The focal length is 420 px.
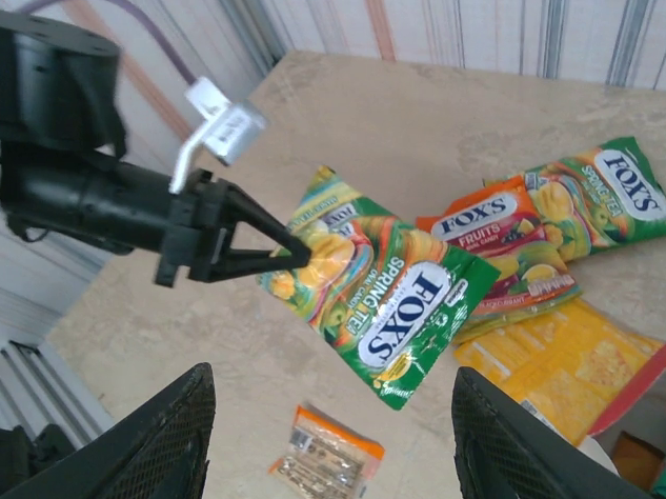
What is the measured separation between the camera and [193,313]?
586 mm

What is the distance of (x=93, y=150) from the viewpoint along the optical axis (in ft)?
0.843

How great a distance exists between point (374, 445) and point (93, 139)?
361 mm

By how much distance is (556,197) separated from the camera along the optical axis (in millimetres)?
453

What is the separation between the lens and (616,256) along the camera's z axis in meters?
0.428

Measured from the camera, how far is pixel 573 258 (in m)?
0.427

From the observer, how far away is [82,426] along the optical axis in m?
0.554

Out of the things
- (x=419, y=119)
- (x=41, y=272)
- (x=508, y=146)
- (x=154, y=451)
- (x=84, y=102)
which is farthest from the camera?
(x=41, y=272)

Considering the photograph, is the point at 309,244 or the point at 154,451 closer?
the point at 154,451

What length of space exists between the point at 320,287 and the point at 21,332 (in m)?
0.659

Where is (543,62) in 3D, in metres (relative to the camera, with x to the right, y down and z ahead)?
(0.290, -0.257, 0.566)

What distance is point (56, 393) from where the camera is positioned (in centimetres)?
60.3

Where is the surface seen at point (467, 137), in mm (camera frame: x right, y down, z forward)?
(187, -156, 575)

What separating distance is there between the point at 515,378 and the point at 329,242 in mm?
223

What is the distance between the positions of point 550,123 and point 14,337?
2.957 feet

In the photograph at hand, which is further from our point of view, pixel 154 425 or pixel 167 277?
pixel 167 277

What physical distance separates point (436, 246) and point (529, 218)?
0.190m

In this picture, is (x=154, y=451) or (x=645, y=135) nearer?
(x=154, y=451)

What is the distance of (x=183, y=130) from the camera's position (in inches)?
31.72

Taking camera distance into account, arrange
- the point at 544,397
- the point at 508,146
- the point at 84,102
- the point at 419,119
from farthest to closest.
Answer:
the point at 419,119, the point at 508,146, the point at 544,397, the point at 84,102

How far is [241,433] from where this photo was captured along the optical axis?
0.470 m

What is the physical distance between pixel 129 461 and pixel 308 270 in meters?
0.265

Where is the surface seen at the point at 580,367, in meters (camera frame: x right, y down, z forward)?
(0.224, 0.107, 0.373)
